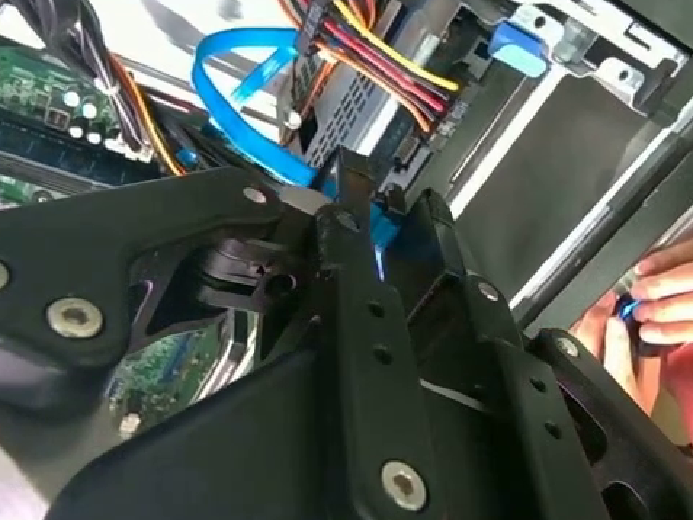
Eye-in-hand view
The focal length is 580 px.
### What's the range from the camera to pixel column 295, row 269? Report lengths in inches.
4.7

### Which lies at a shorter distance from the camera: pixel column 112, row 439 or pixel column 631, row 362?
pixel column 112, row 439

### For this image, determine the depth of pixel column 427, row 260. Report lengths in inches.
5.4

### depth check: pixel column 686, row 485 beyond pixel column 427, row 265? True or false?
false

